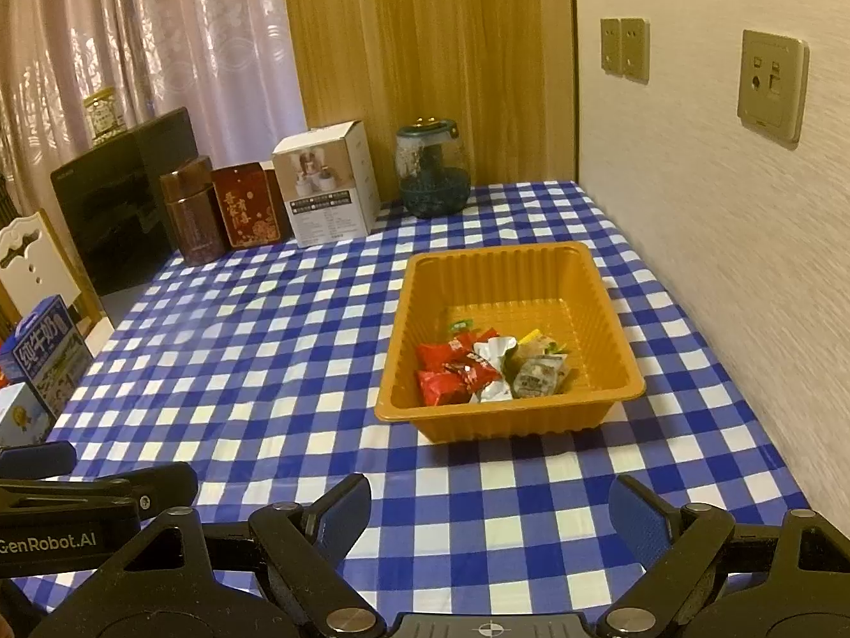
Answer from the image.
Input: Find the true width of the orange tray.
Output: About 0.215 m
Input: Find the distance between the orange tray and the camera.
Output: About 0.562 m
